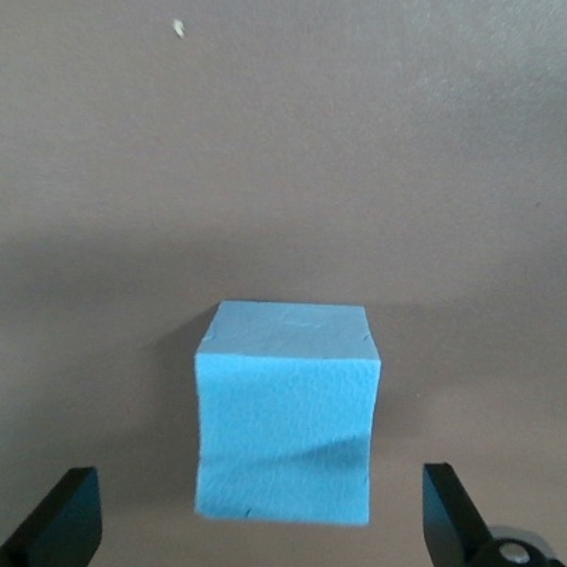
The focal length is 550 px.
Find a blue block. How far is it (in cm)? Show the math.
Position in the image: (287, 372)
Edges: (201, 408), (372, 416)
Span in the image = √((372 − 201)² + (416 − 408)²) = 171 px
Real span ≈ 5.2 cm
Depth = focal length × real span ÷ span in the image = 550 × 5.2 ÷ 171 = 16.7 cm
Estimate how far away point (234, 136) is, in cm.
21.2
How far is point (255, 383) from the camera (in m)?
0.163
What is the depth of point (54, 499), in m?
0.129
